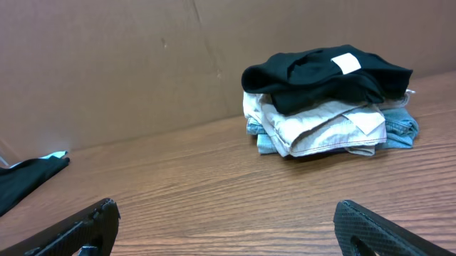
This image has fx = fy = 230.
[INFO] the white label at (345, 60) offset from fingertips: 172 millimeters to the right, then 21 millimeters up, then 273 millimeters forward
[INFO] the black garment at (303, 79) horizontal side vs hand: right
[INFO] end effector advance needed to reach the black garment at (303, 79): 269 millimeters
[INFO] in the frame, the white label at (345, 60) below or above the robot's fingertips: above
